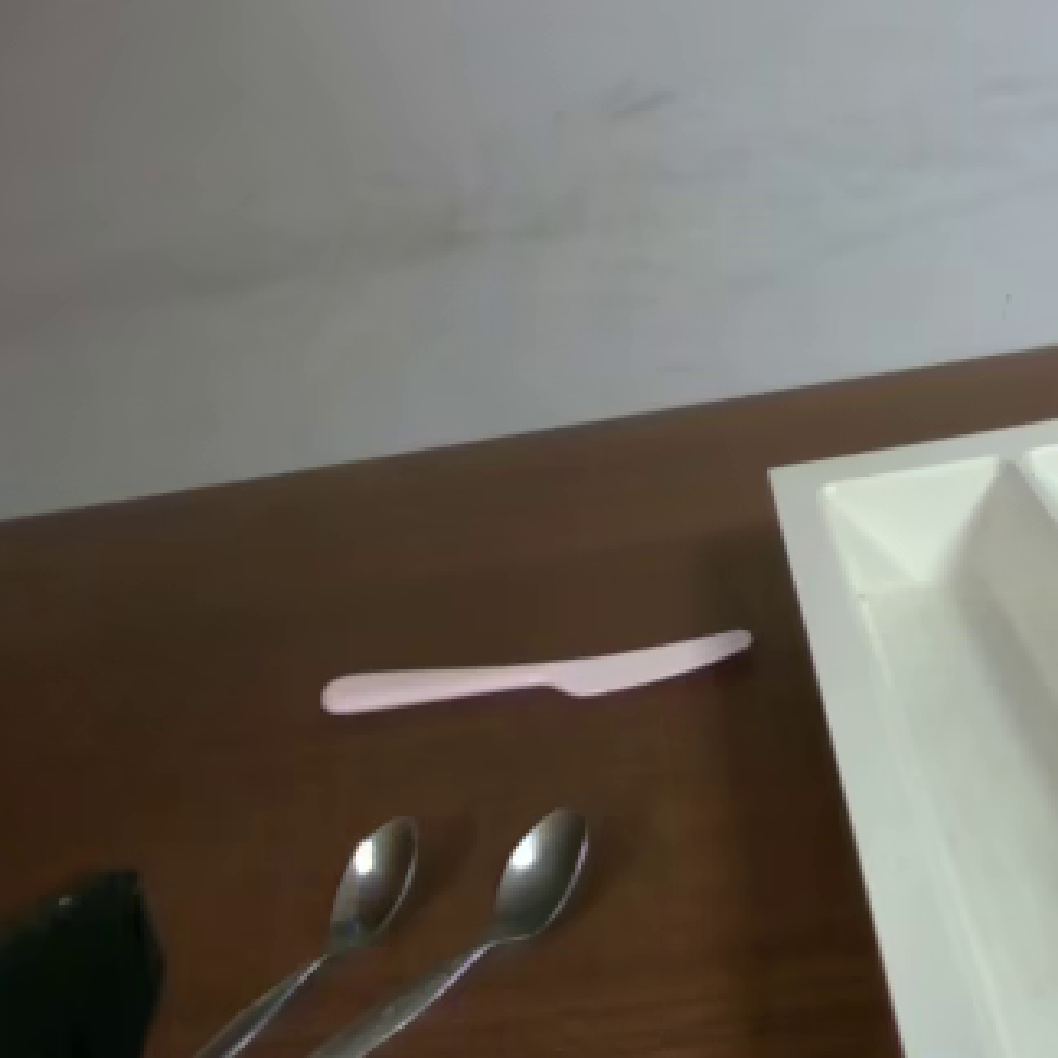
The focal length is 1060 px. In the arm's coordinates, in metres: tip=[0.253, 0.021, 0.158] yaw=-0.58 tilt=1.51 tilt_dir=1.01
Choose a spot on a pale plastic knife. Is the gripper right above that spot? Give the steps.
Pale plastic knife: pixel (367, 690)
Going straight down, the gripper lands: below the image
Offset right in the image ≈ -0.155 m
Offset up in the image ≈ 0.280 m
Image right, in the arm's axes = (cos(yaw), sin(yaw)) = (cos(-0.58), sin(-0.58)) = (0.836, -0.548)
Image up, in the arm's axes = (-sin(yaw), cos(yaw)) = (0.548, 0.836)
Move = offset right * image right + offset up * image up = -0.155 * (0.836, -0.548) + 0.280 * (0.548, 0.836) = (0.024, 0.319) m
Target = tip + move = (0.253, 0.021) + (0.024, 0.319) = (0.277, 0.340) m
Distance to move = sqrt(0.024^2 + 0.319^2) = 0.320 m
Lined up (within 0.02 m)? 0.320 >= 0.02, so no
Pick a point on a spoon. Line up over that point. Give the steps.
Spoon: pixel (380, 866)
Going straight down, the gripper lands: below the image
Offset right in the image ≈ -0.120 m
Offset up in the image ≈ 0.172 m
Image right, in the arm's axes = (cos(yaw), sin(yaw)) = (cos(-0.58), sin(-0.58)) = (0.836, -0.548)
Image up, in the arm's axes = (-sin(yaw), cos(yaw)) = (0.548, 0.836)
Move = offset right * image right + offset up * image up = -0.120 * (0.836, -0.548) + 0.172 * (0.548, 0.836) = (-0.006, 0.210) m
Target = tip + move = (0.253, 0.021) + (-0.006, 0.210) = (0.247, 0.231) m
Distance to move = sqrt((-0.006)^2 + 0.210^2) = 0.210 m
Lined up before the move (within 0.02 m)? 0.210 >= 0.02, so no
